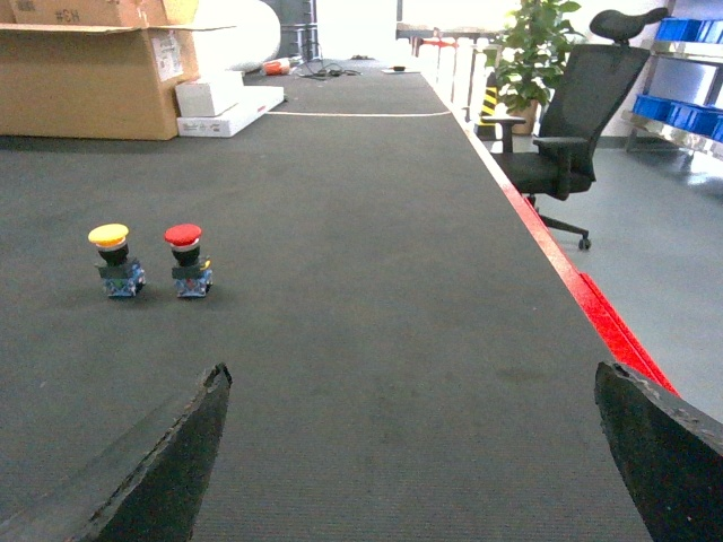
(1) How far should I advance the hand so its fingertips are level with the dark conveyor belt at <412, 356>?
Solution: 26.6cm
(2) The dark conveyor belt at <412, 356>: left or right of the hand?
Solution: right
